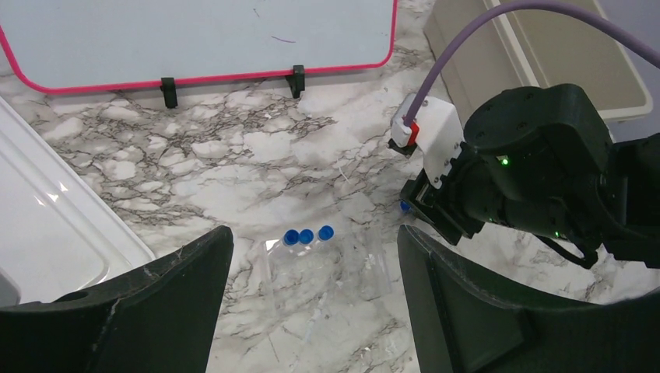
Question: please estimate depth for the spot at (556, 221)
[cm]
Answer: From the viewpoint of this photo, the spot at (556, 221) is 24.3 cm away.

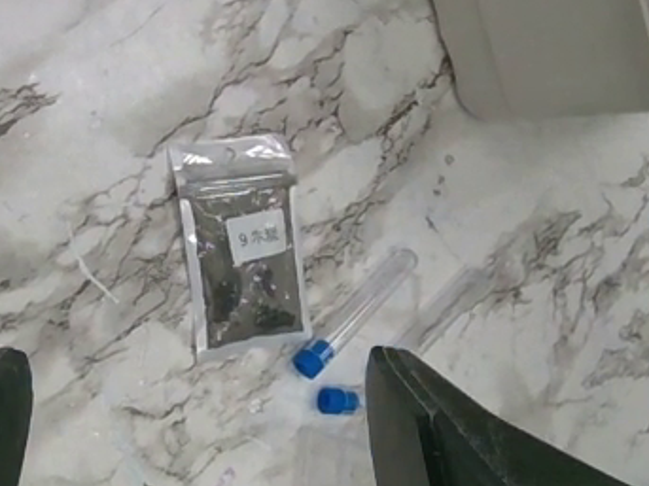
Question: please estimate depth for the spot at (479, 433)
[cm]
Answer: From the viewpoint of this photo, the spot at (479, 433) is 10.2 cm away.

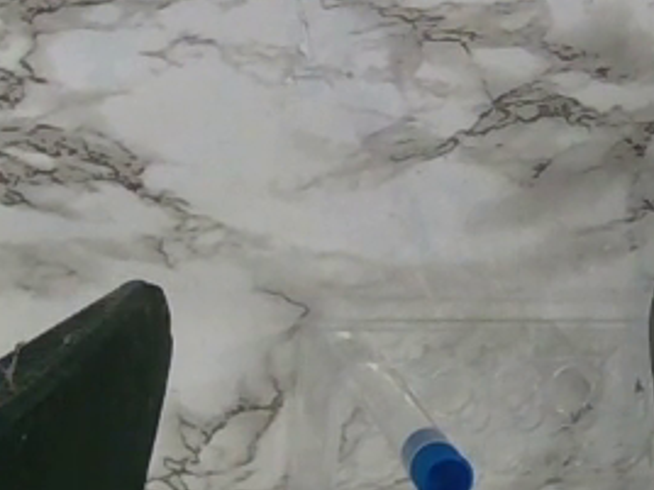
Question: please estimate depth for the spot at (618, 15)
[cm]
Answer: From the viewpoint of this photo, the spot at (618, 15) is 31.7 cm away.

